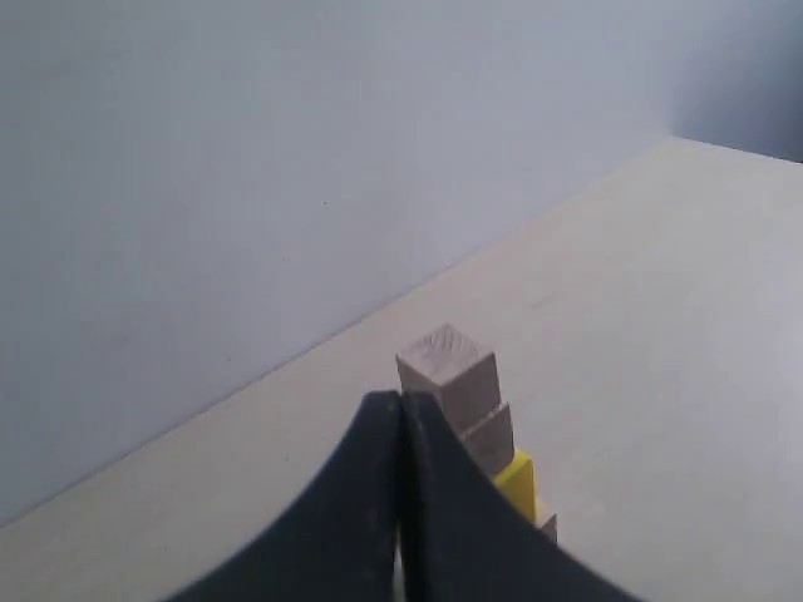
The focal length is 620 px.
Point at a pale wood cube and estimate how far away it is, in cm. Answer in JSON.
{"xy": [444, 364], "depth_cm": 31.5}
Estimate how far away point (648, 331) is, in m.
0.647
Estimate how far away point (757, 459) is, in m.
0.505
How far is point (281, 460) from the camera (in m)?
0.578
